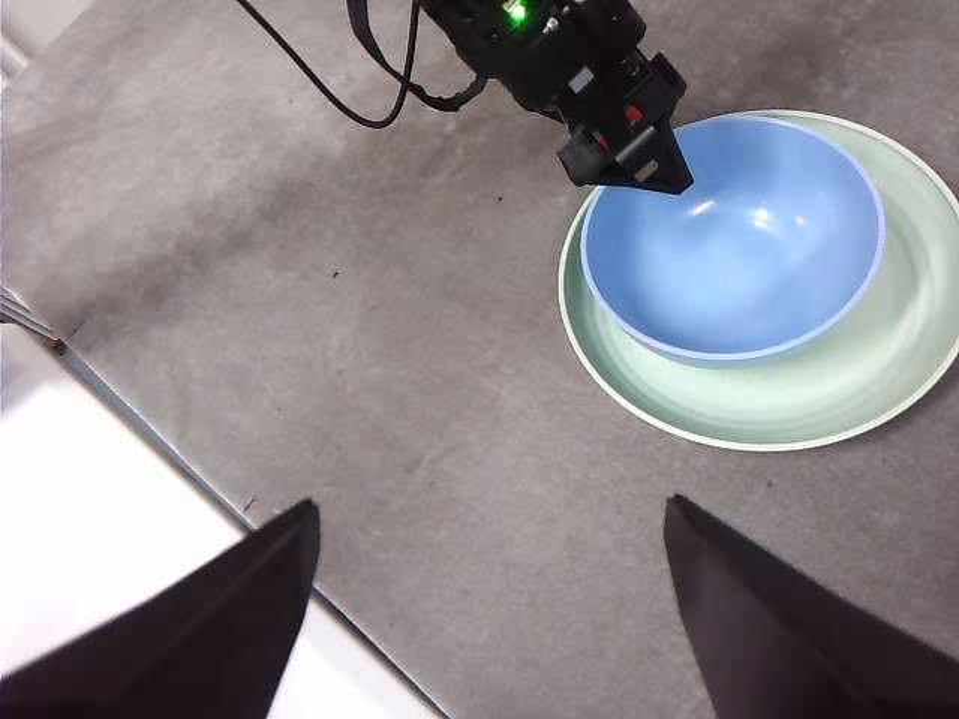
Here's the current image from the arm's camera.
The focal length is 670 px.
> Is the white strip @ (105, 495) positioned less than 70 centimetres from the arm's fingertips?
yes
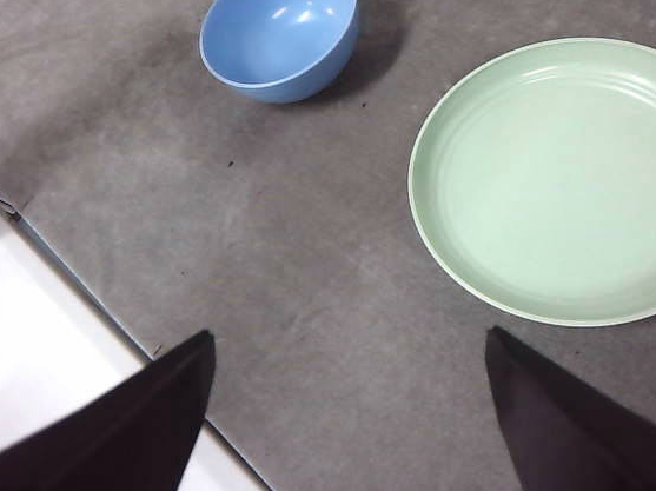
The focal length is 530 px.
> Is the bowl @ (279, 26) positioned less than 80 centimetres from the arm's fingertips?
yes
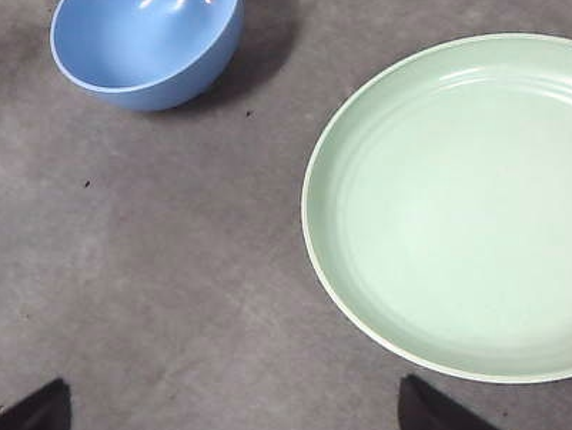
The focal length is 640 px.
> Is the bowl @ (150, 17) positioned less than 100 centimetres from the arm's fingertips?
yes
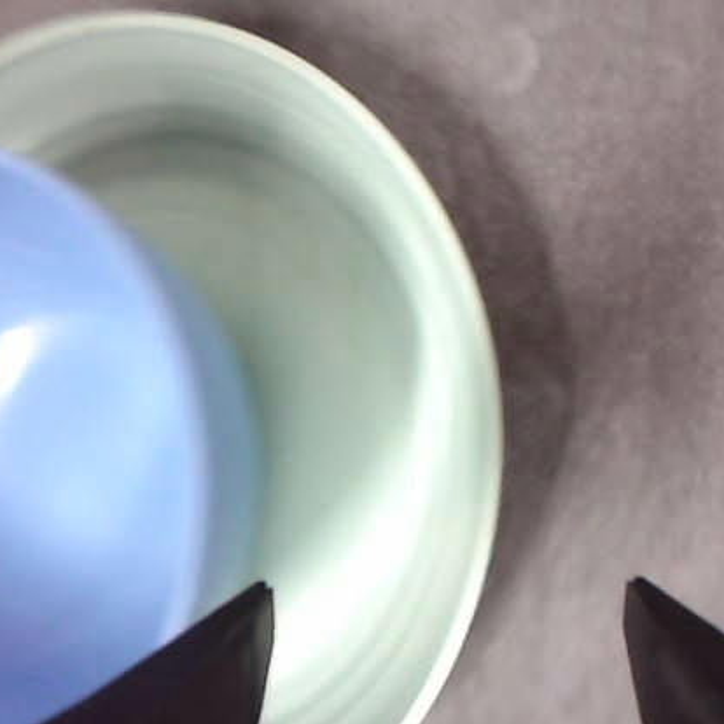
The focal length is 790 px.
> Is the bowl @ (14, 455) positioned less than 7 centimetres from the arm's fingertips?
no
